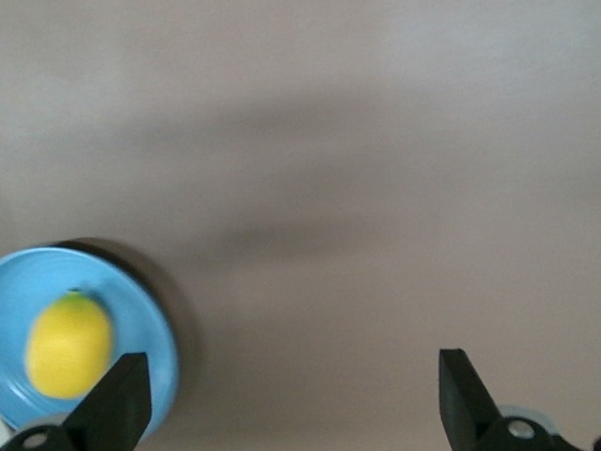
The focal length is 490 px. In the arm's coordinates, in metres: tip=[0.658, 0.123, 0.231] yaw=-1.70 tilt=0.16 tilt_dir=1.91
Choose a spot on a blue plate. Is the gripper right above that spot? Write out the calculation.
Blue plate: at (29, 278)
Spot straight below the gripper: (354, 198)
Offset right in the image ≈ -0.282 m
Offset up in the image ≈ -0.073 m
Image right, in the arm's axes = (cos(yaw), sin(yaw)) = (cos(-1.70), sin(-1.70)) = (-0.129, -0.992)
Image up, in the arm's axes = (-sin(yaw), cos(yaw)) = (0.992, -0.129)
Move = offset right × image right + offset up × image up = -0.282 × (-0.129, -0.992) + (-0.073) × (0.992, -0.129) = (-0.036, 0.289) m
New position = tip + move = (0.658, 0.123) + (-0.036, 0.289) = (0.622, 0.412) m
Length of the move = √((-0.036)² + 0.289²) = 0.291 m
Lined up (within 0.02 m)? 0.291 ≥ 0.02, so no
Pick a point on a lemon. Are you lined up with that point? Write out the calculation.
Lemon: at (69, 347)
Spot straight below the gripper: (354, 198)
Offset right in the image ≈ -0.218 m
Offset up in the image ≈ -0.109 m
Image right, in the arm's axes = (cos(yaw), sin(yaw)) = (cos(-1.70), sin(-1.70)) = (-0.129, -0.992)
Image up, in the arm's axes = (-sin(yaw), cos(yaw)) = (0.992, -0.129)
Move = offset right × image right + offset up × image up = -0.218 × (-0.129, -0.992) + (-0.109) × (0.992, -0.129) = (-0.080, 0.230) m
New position = tip + move = (0.658, 0.123) + (-0.080, 0.230) = (0.578, 0.353) m
Length of the move = √((-0.080)² + 0.230²) = 0.244 m
Lined up (within 0.02 m)? 0.244 ≥ 0.02, so no
